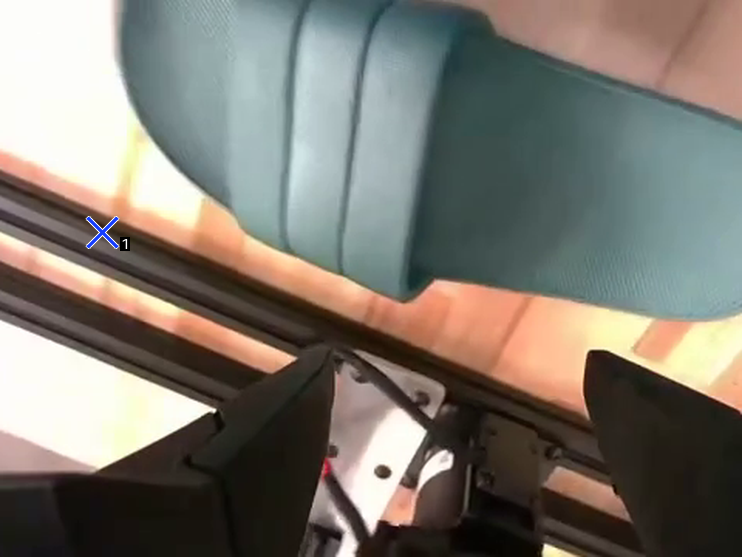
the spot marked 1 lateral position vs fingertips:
Left: 6.5 in.
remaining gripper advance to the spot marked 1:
5.7 in.
